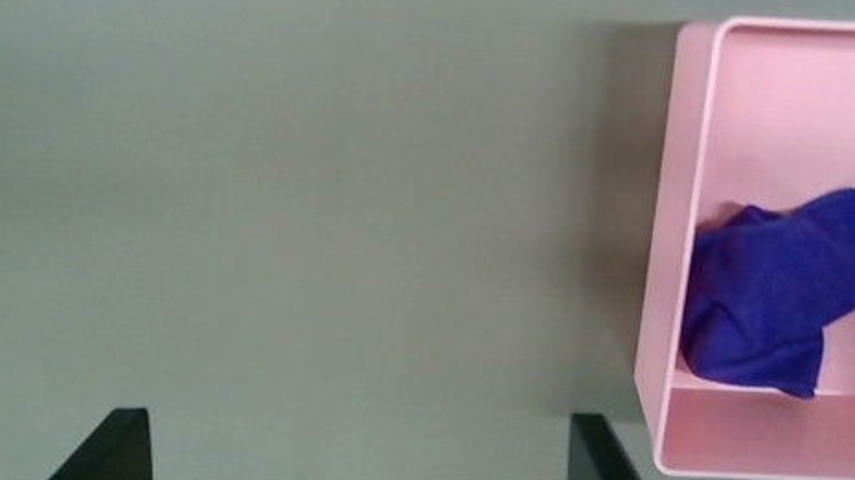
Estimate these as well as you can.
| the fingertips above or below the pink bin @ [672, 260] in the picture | Below |
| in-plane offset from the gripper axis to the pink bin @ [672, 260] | Right: 19.4 cm; down: 4.2 cm |
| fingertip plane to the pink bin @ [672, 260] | 32.9 cm |
